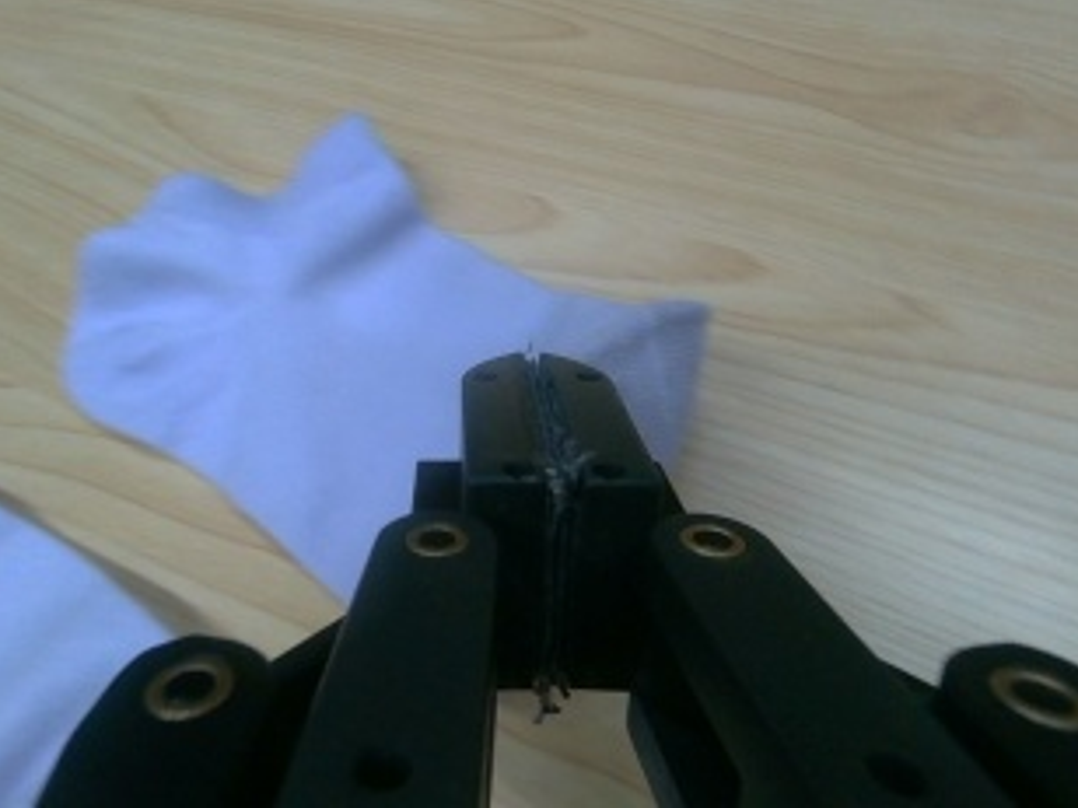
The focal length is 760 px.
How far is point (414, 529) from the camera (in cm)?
7.5
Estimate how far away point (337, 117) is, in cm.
21.6
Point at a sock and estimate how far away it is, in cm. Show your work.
Position in the image: (288, 320)
Opposite edges: (277, 536), (444, 237)
Size in pixels = √((444 - 277)² + (536 - 237)²) = 342 px
Physical size ≈ 8.2 cm
Distance from the camera = focal length × physical size / size in pixels = 760 × 8.2 / 342 = 18.2 cm
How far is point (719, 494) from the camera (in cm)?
15.0
